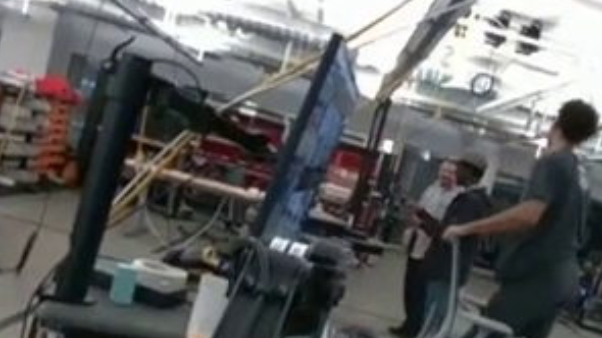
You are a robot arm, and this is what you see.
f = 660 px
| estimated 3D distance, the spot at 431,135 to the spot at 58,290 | 434 centimetres. |
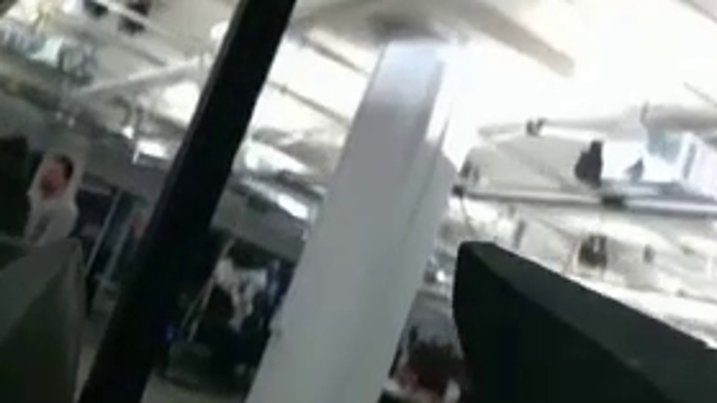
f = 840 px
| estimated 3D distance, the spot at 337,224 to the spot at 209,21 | 155 centimetres. |
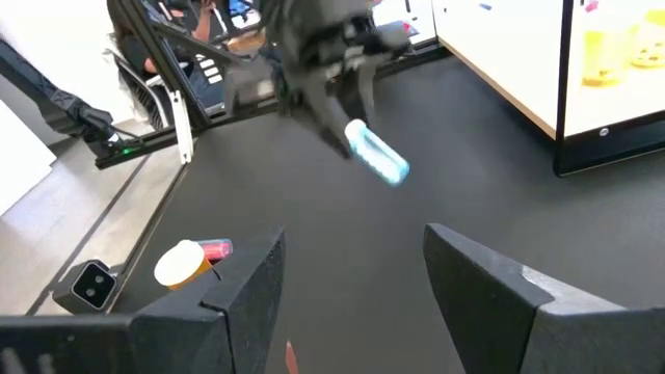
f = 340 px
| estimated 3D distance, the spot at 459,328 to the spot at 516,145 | 37 centimetres. |
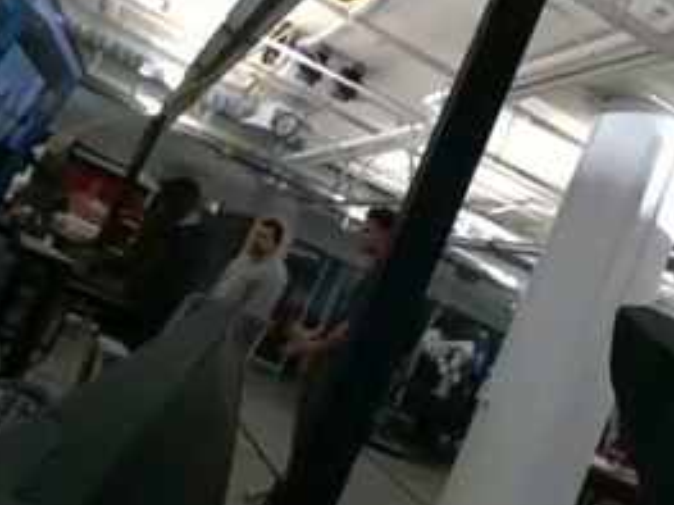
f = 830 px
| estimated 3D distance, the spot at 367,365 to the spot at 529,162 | 441 centimetres. |
